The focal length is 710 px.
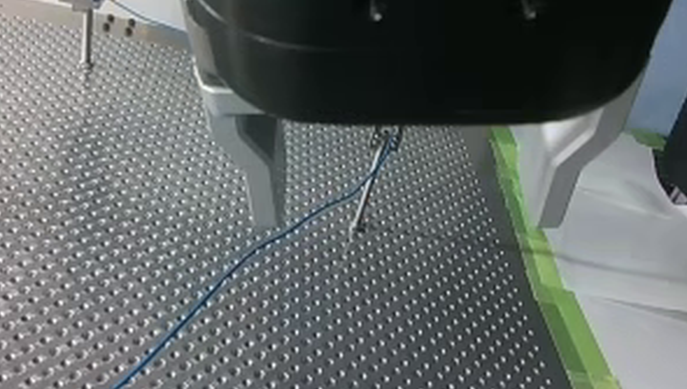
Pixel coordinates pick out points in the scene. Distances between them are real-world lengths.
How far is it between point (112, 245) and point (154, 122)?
0.735 feet

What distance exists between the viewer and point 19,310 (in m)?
0.579

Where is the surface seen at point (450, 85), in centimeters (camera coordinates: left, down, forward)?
(-1.4, -1.5, 9.4)

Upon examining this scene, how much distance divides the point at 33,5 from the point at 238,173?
1.461ft

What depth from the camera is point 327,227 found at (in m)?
0.763

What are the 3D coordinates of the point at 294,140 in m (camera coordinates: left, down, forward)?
(0.061, -0.067, 0.887)

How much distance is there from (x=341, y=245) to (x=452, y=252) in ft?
0.426

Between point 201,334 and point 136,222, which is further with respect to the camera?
point 136,222

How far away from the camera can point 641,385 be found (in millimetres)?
689

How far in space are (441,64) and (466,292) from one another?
66.5 cm

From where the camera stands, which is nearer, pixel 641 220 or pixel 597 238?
pixel 597 238

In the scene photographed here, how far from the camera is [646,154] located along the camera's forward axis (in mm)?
1141

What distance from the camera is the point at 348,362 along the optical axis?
620 millimetres

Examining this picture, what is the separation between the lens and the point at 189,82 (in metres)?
0.937

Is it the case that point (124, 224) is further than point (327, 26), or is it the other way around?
point (124, 224)

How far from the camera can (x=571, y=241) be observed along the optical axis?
0.874 meters

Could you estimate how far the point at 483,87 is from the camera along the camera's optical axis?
9.5 centimetres
